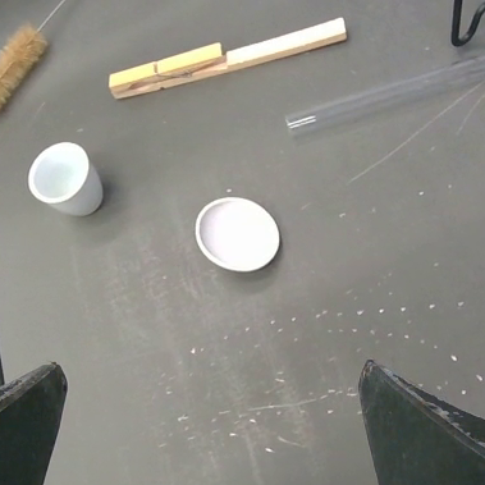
[request] When the brush at x=23, y=50 and the wooden stick at x=205, y=63 are slid together sideways, which edge of the brush at x=23, y=50 makes contact, left or right?
[reply] right
[request] If the wooden stick at x=205, y=63 and the brush at x=23, y=50 swapped places, which way would the wooden stick at x=205, y=63 have to move across the image, right or left?
[reply] left
